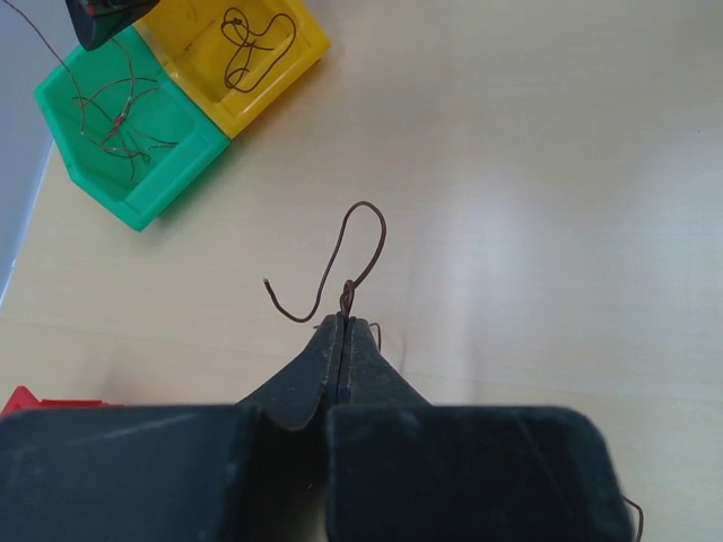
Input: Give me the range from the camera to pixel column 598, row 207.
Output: The camera is 28.5 cm from pixel column 598, row 207.
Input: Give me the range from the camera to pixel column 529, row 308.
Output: The camera is 28.4 cm from pixel column 529, row 308.
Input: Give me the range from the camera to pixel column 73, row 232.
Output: The camera is 47.8 cm from pixel column 73, row 232.
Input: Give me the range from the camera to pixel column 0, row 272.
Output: The camera is 50.1 cm from pixel column 0, row 272.
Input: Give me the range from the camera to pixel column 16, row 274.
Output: The camera is 49.5 cm from pixel column 16, row 274.
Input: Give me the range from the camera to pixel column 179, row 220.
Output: The camera is 42.2 cm from pixel column 179, row 220.
